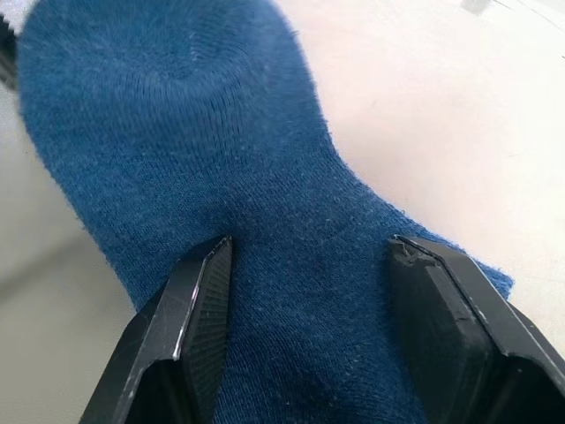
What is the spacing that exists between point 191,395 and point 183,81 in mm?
79

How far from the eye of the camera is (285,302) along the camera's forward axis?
0.090m

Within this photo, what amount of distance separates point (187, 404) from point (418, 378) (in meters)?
0.047

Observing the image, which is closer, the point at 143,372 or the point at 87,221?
the point at 143,372

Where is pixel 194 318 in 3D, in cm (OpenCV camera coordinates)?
(-1.5, 2.0, 6.4)

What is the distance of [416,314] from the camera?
75 millimetres

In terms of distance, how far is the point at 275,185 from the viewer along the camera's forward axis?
0.319 feet

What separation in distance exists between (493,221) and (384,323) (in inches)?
2.33

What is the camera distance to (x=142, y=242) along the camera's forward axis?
9.0 centimetres

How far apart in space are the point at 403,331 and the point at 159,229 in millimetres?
66

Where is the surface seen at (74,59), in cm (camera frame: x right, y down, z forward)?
(-5.7, -4.3, 9.6)

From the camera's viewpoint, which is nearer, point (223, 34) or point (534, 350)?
point (534, 350)

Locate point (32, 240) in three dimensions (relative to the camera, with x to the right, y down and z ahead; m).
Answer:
(-0.064, 0.007, 0.089)

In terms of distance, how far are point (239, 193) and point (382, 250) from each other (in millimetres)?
42

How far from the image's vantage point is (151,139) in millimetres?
94

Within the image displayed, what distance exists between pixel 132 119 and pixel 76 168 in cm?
1.9

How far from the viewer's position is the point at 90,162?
0.091m

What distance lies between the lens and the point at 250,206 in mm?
96

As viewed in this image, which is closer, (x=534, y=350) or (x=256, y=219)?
(x=534, y=350)

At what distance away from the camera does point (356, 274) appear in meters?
0.094

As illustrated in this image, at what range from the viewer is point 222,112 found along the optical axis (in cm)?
9.6
